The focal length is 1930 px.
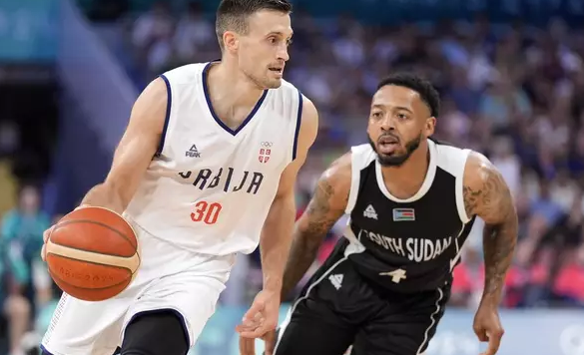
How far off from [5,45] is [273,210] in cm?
1756

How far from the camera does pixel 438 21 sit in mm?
29946

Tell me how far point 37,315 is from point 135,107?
9.89 meters

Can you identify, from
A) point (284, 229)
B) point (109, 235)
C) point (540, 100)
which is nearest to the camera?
point (109, 235)

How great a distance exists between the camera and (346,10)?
30.8 metres

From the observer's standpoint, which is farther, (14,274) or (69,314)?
(14,274)

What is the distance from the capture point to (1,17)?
26.1 meters

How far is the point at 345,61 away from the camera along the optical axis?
27.0 meters

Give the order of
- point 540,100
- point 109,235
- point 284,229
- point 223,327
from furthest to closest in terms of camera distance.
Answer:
point 540,100 → point 223,327 → point 284,229 → point 109,235

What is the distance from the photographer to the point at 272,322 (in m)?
8.48

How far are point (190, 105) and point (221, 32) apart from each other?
1.22 feet

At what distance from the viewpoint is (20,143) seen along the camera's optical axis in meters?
32.0

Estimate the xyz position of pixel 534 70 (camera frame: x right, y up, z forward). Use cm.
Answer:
(351, 155, 2784)

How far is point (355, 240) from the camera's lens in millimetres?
10111

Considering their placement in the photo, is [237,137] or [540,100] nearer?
[237,137]

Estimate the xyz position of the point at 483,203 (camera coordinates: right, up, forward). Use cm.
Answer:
(95, -13, 960)

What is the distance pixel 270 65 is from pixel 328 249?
11305mm

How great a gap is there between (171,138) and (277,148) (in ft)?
1.90

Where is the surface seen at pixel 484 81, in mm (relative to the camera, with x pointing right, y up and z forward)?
(2699, 1350, 26990)

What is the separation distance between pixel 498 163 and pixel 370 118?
13236 millimetres

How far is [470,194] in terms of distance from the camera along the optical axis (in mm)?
9567

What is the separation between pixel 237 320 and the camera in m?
15.8
